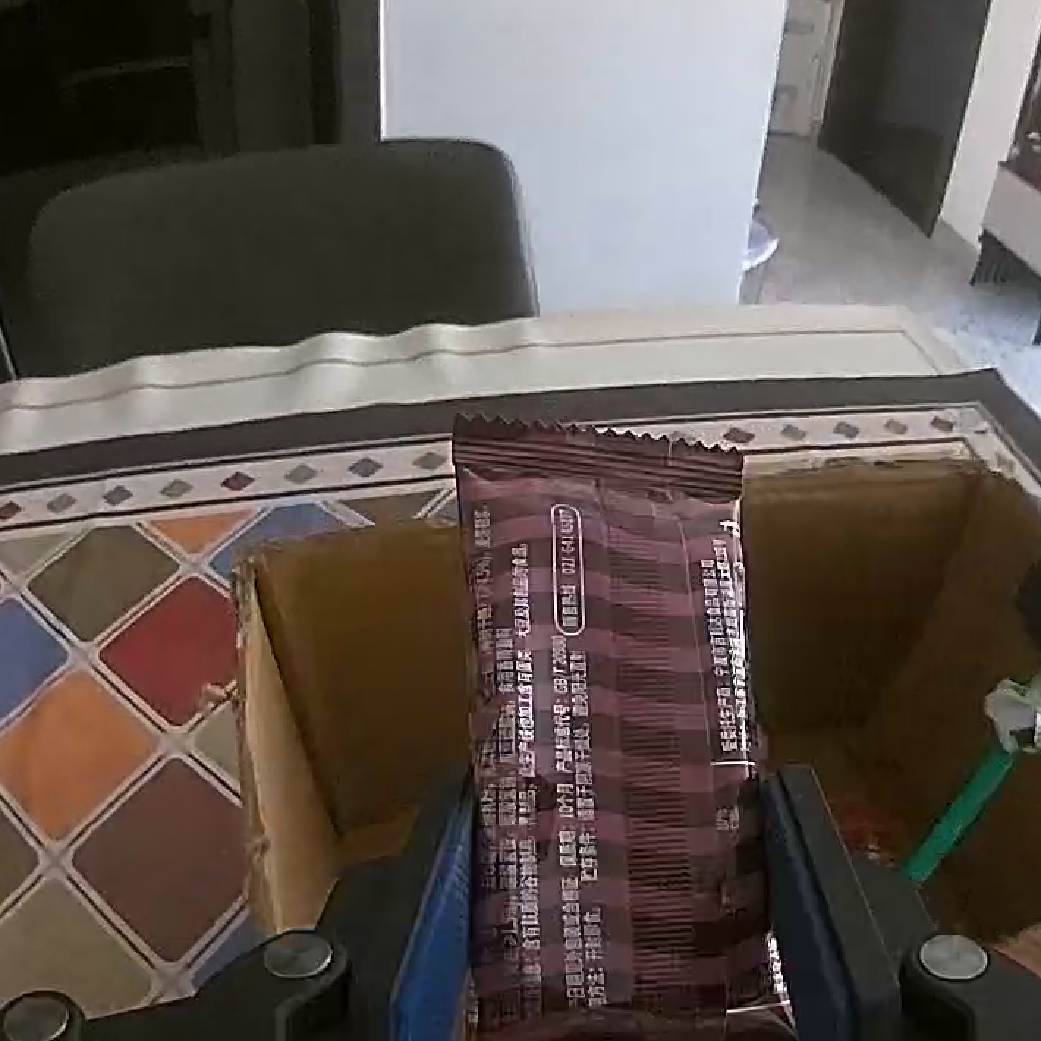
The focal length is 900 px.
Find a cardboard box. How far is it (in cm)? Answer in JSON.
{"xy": [881, 572], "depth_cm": 29.4}
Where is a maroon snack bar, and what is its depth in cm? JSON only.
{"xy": [620, 922], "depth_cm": 10.7}
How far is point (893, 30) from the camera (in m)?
2.813
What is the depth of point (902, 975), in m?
0.078
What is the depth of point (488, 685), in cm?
11.8
